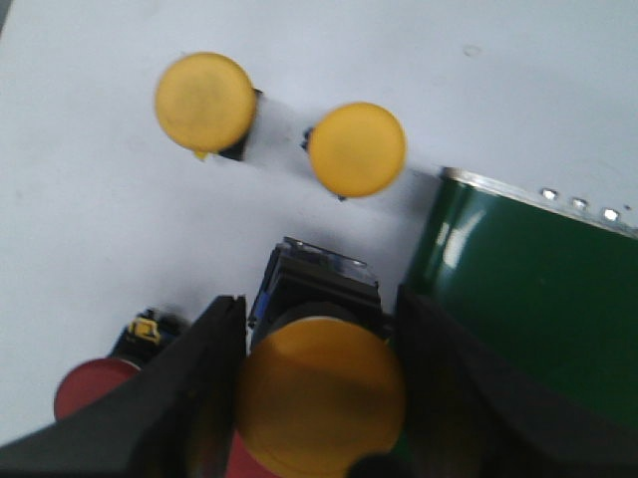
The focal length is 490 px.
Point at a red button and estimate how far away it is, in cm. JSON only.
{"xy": [93, 386], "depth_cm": 19.4}
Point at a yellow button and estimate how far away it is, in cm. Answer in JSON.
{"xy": [321, 393], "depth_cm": 10.5}
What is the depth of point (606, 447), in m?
0.061
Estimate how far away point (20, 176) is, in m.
0.258
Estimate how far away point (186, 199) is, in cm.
26.2
